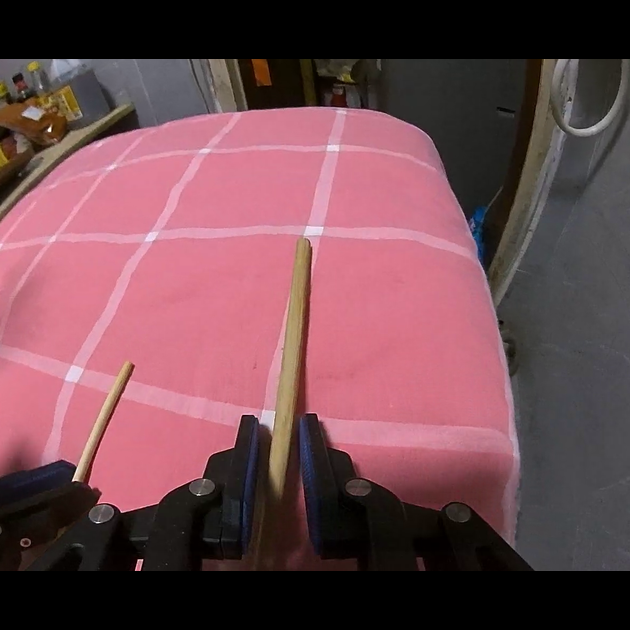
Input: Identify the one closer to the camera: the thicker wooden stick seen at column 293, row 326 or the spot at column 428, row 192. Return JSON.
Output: {"result": "thicker wooden stick seen at column 293, row 326"}
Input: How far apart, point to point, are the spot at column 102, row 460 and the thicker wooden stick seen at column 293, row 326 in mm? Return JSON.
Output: {"result_mm": 104}
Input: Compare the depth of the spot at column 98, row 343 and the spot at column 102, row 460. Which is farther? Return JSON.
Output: {"result": "spot at column 98, row 343"}
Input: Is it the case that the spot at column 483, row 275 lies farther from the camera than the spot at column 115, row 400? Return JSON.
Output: {"result": true}
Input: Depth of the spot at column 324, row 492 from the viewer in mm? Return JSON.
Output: {"result_mm": 77}
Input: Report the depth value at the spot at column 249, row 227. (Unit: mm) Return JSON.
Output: {"result_mm": 186}
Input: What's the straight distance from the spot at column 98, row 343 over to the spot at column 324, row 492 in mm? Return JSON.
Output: {"result_mm": 141}
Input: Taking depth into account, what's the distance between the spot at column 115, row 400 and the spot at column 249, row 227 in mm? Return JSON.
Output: {"result_mm": 121}
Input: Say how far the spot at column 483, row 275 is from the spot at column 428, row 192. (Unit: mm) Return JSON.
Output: {"result_mm": 74}
